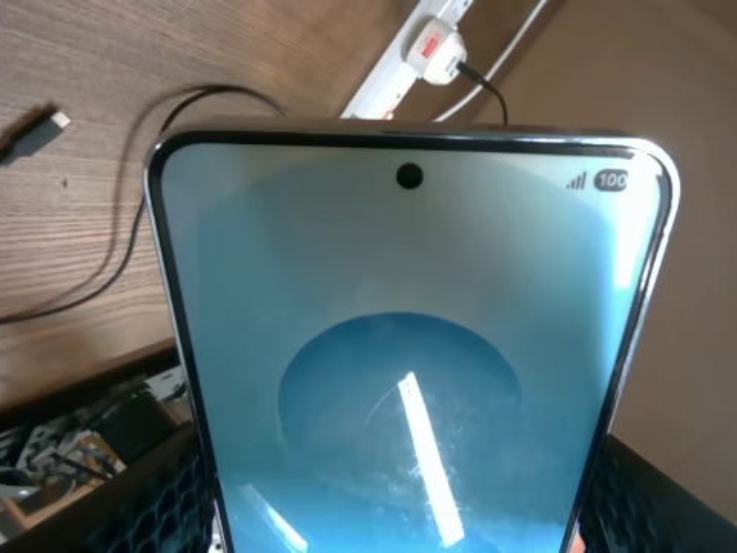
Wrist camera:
A string stretched from point (137, 449) to point (51, 284) would measure 22 cm.
From the viewpoint of this photo, point (137, 449) is 51 cm away.
The camera sees point (51, 284) at a depth of 37 cm.
From the viewpoint of this photo, point (504, 228) is 7 cm away.
The vector from point (504, 228) to point (155, 49) has a length of 29 cm.
Relative to the camera, point (317, 529) sits at a depth of 10 cm.
The range from the camera to point (472, 62) is 67 cm.
